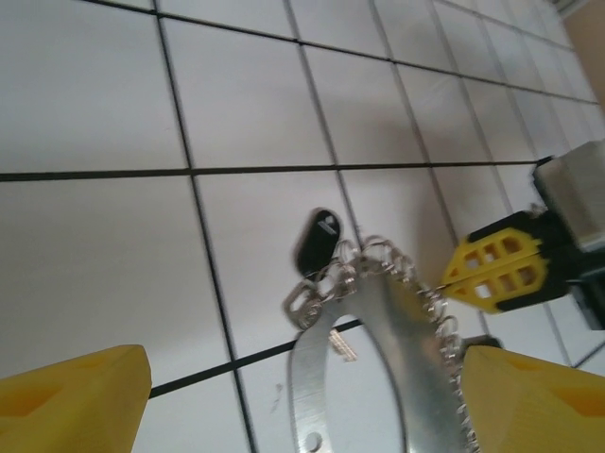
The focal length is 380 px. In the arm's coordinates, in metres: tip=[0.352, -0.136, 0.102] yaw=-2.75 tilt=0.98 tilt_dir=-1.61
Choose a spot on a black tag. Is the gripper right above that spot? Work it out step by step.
Black tag: pixel (319, 238)
Going straight down, the gripper lands at: (196, 372)
Gap right in the picture ≈ 0.065 m
Gap up in the picture ≈ 0.077 m
Picture right, in the arm's axes = (cos(yaw), sin(yaw)) = (cos(-2.75), sin(-2.75)) = (-0.924, -0.382)
Picture up, in the arm's axes = (-sin(yaw), cos(yaw)) = (0.382, -0.924)
Move = gap right × picture right + gap up × picture up = 0.065 × (-0.924, -0.382) + 0.077 × (0.382, -0.924) = (-0.031, -0.096) m
New position = tip + move = (0.352, -0.136) + (-0.031, -0.096) = (0.321, -0.232) m
Distance to move = √((-0.031)² + (-0.096)²) = 0.101 m
Lined up (within 0.02 m)? 0.101 ≥ 0.02, so no
